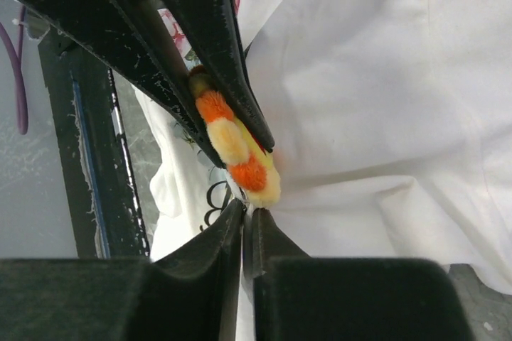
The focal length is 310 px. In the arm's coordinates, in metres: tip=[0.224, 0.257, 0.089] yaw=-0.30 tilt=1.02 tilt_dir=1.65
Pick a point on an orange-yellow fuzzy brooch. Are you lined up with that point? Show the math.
Orange-yellow fuzzy brooch: at (247, 160)
Going straight down, the gripper lands at: (303, 201)
Error right in the picture ~ 0.023 m, ignoring height (the point only appears left of the landing spot because of the viewpoint)
Error up in the picture ~ 0.020 m
Picture right, in the arm's axes = (cos(yaw), sin(yaw)) = (cos(-0.30), sin(-0.30)) = (0.955, -0.296)
Picture up, in the arm's axes = (-sin(yaw), cos(yaw)) = (0.296, 0.955)
Move = error right * picture right + error up * picture up = 0.023 * (0.955, -0.296) + 0.020 * (0.296, 0.955) = (0.028, 0.012) m
New position = tip + move = (0.224, 0.257) + (0.028, 0.012) = (0.252, 0.269) m
Distance to move = sqrt(0.028**2 + 0.012**2) = 0.030 m
Lined up (within 0.02 m)? 0.030 >= 0.02, so no
